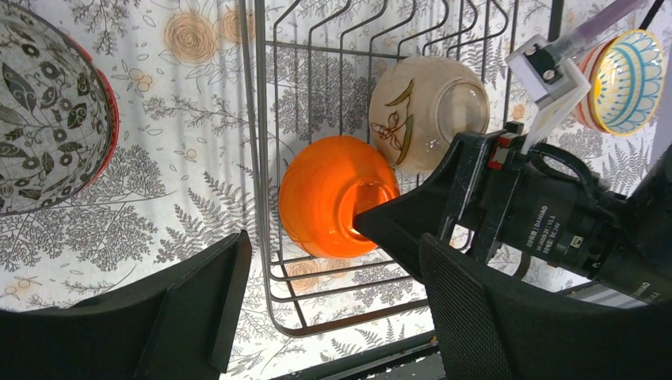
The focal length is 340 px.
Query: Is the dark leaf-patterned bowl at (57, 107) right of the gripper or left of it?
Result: left
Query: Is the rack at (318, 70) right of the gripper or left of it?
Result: left
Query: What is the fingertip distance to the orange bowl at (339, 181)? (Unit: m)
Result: 0.122
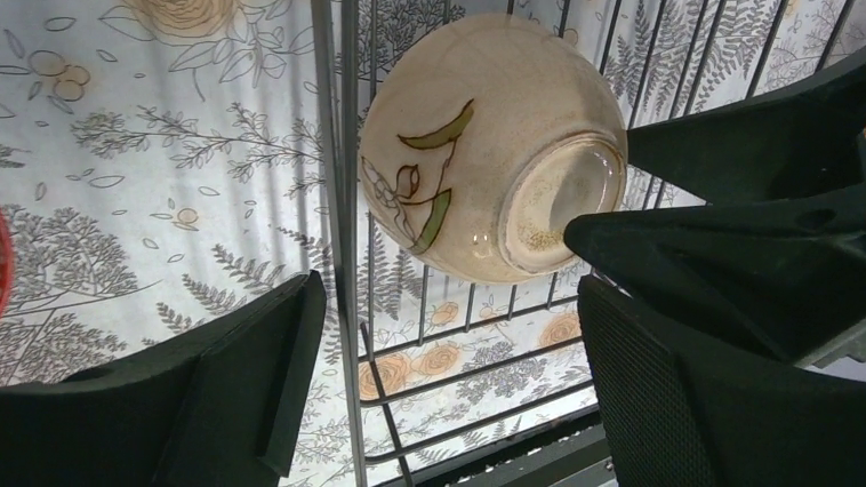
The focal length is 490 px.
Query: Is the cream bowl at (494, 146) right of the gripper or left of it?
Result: right
